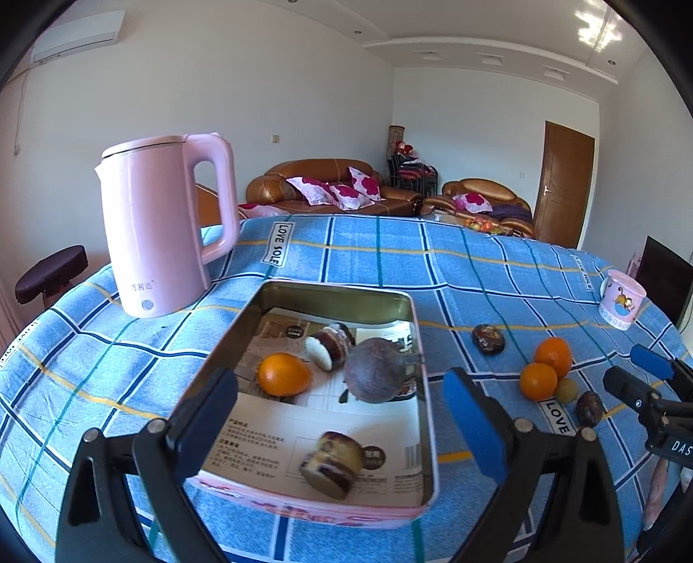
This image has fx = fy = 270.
(1) To pan the camera from the grey-brown fruit near 374,366 toward the pink kettle, which way should it turn, right or left?
Options: left | right
Solution: left
(2) Which side of the image centre is crowded by the pink kettle, left or right?
Options: right | left
Solution: left
(3) Pulled directly away from the camera, would the pink kettle lead the way ahead of the grey-brown fruit near 374,366?
Options: no | yes
Solution: yes
